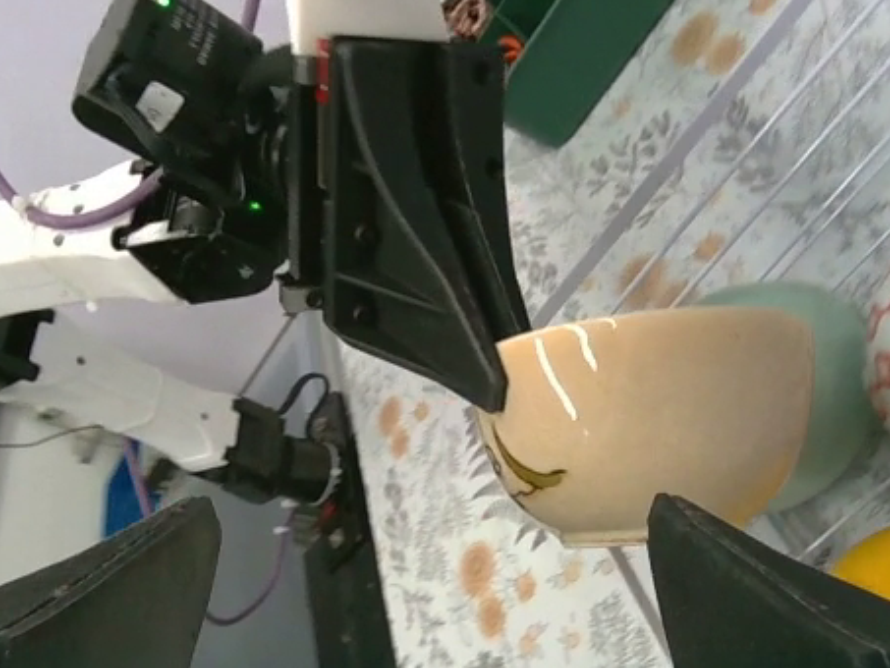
1. Figure out whether the beige bowl at (680,403) lies left or right of the hand. Reply in plain English.
Pretty sure it's right.
2. For alignment with the pale green bowl at (841,415), would you move the gripper left or right? Reply in plain English.
I'm going with right.
